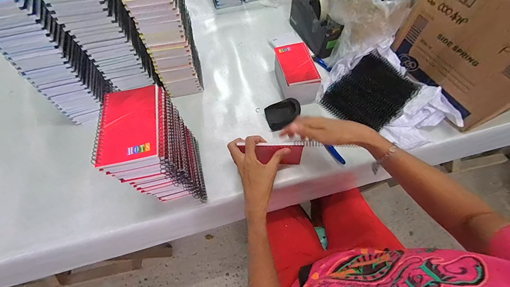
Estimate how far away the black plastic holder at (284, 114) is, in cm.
55.2
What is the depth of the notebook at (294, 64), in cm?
55.0
